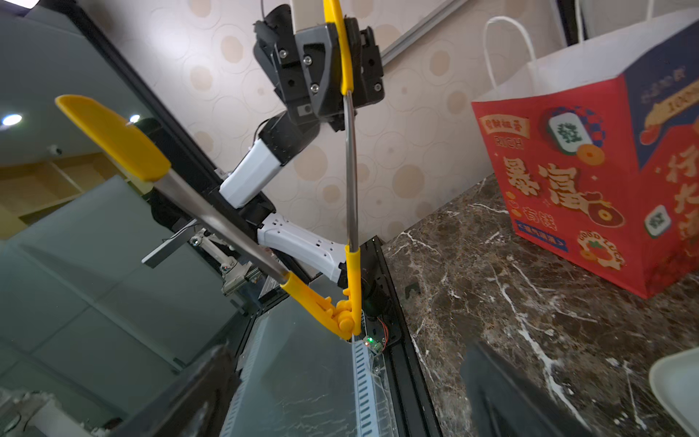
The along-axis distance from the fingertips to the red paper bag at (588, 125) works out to 20.0 centimetres.
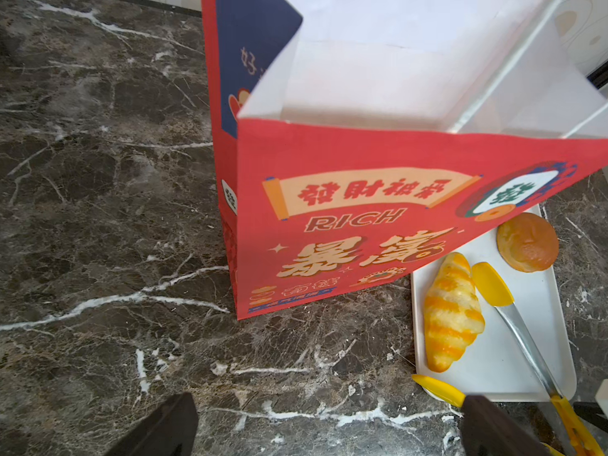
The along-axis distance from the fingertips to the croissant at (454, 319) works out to 20.8 centimetres.
